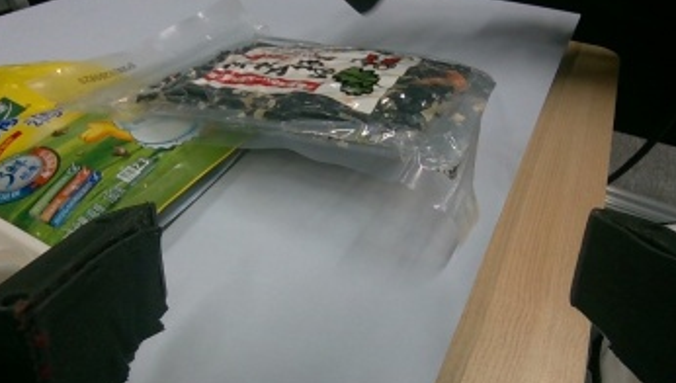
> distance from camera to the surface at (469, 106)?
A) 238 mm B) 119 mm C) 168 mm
A) 238 mm
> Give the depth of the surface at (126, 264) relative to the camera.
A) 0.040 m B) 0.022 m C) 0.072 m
C) 0.072 m
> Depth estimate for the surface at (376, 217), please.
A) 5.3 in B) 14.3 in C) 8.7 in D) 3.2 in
C) 8.7 in
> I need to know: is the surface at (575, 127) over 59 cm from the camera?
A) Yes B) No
B) No
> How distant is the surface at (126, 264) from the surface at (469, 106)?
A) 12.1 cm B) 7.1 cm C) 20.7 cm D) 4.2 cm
C) 20.7 cm
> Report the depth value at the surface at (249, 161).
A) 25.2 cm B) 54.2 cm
A) 25.2 cm
